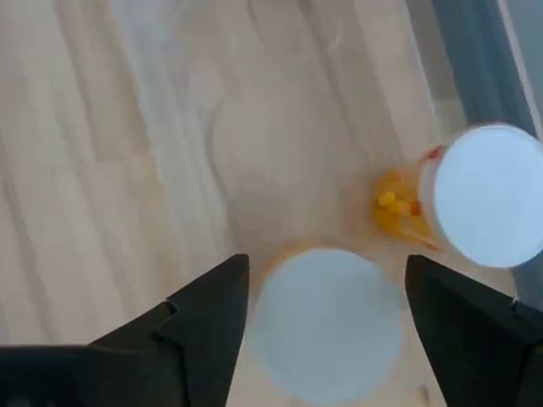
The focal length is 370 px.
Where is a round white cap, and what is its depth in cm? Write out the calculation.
Pixel: (326, 329)
Edge pixels: (251, 326), (401, 326)
Size in pixels = 401 − 251 = 150 px
True size ≈ 4.3 cm
Depth = focal length × true size / size in pixels = 370 × 4.3 / 150 = 10.6 cm
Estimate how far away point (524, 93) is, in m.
0.176
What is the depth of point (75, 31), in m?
0.170
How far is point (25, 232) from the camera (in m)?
0.164
